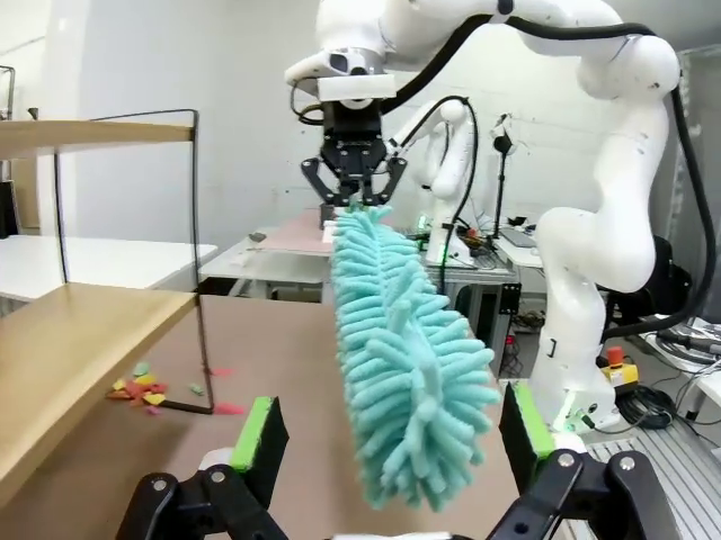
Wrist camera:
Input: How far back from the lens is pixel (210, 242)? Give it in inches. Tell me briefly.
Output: Measured from the camera, pixel (210, 242) is 129.7 in away.
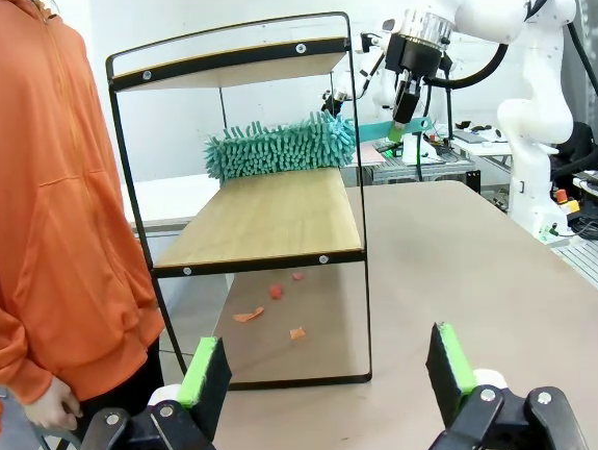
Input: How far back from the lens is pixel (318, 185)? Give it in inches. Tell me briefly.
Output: Measured from the camera, pixel (318, 185) is 21.6 in away.
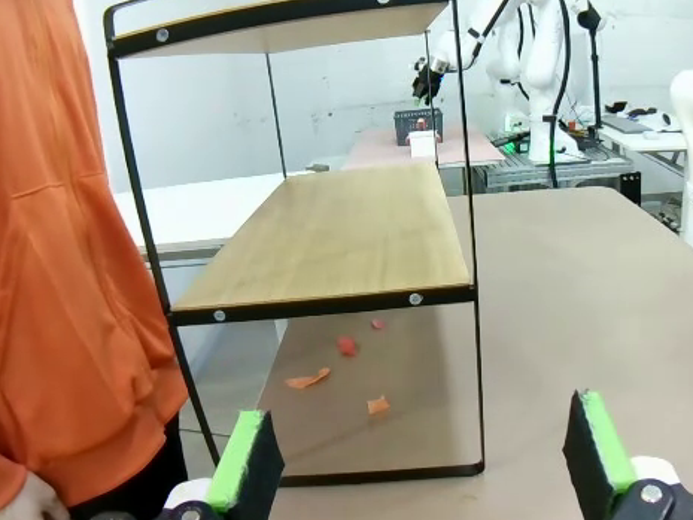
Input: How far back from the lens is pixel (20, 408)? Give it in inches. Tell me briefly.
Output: Measured from the camera, pixel (20, 408) is 16.4 in away.
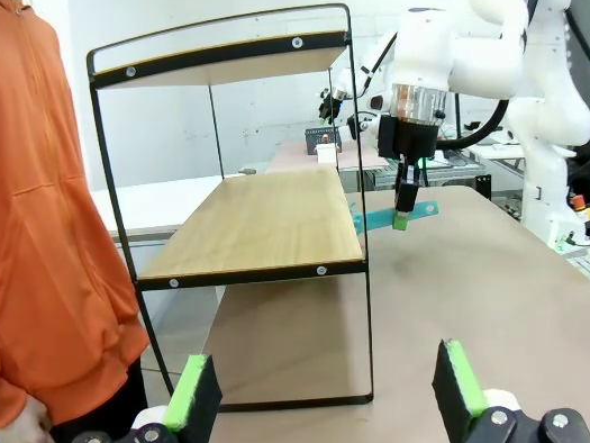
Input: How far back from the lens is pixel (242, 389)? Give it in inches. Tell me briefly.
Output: Measured from the camera, pixel (242, 389) is 16.5 in away.
